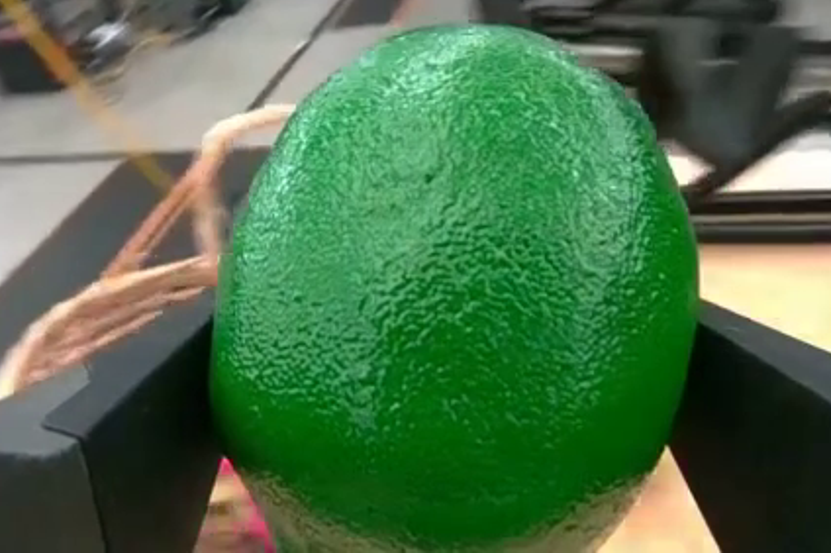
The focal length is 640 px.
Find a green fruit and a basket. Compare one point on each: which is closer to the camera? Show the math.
Green fruit: at (455, 320), depth ≈ 7.1 cm
Basket: at (120, 304), depth ≈ 41.1 cm
Depths: 7.1 < 41.1
Answer: green fruit
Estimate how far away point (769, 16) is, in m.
0.29
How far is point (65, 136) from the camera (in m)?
3.54
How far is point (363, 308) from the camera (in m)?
0.07
